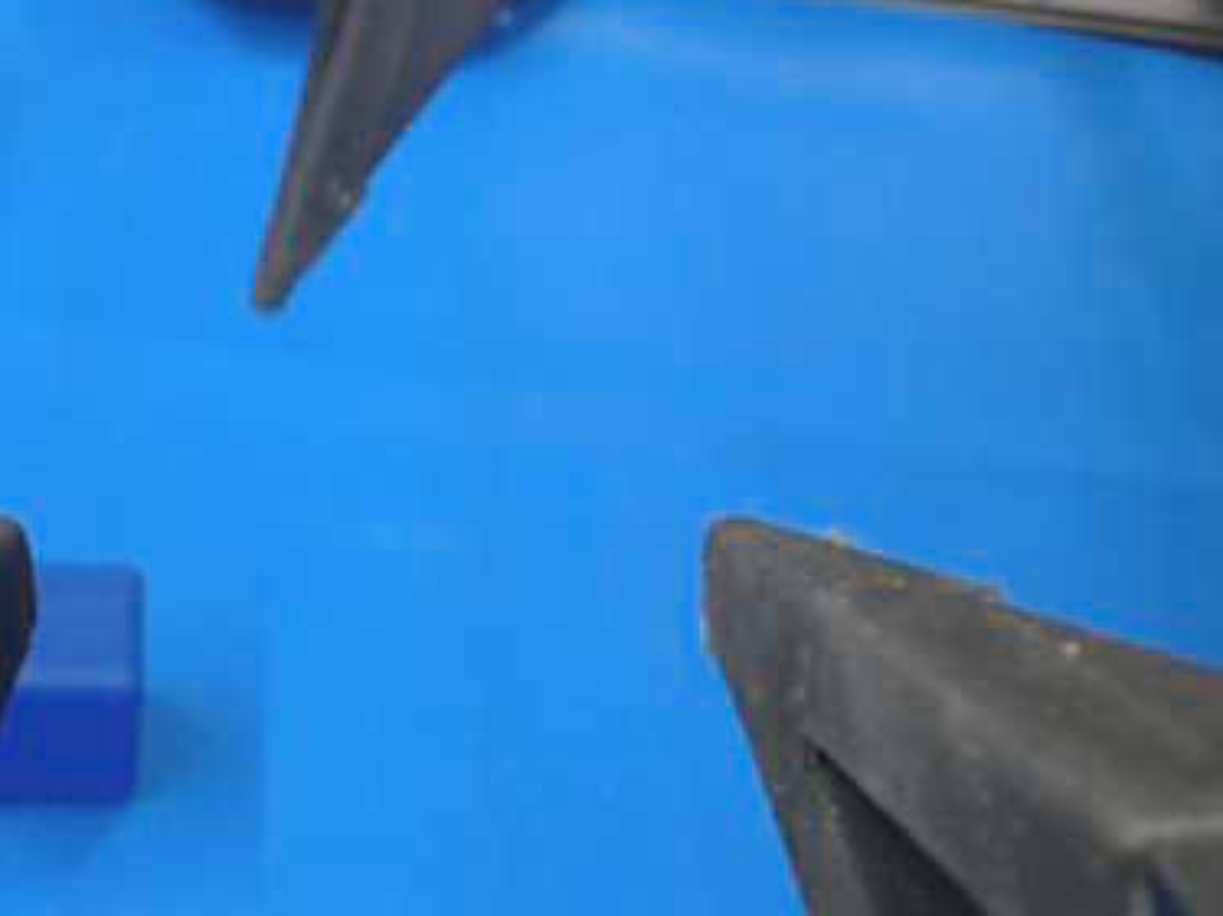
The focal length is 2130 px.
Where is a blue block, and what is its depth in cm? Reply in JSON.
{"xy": [73, 714], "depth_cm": 45.1}
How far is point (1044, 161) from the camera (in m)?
0.73
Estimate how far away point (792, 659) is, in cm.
14.1
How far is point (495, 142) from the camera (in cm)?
69.3
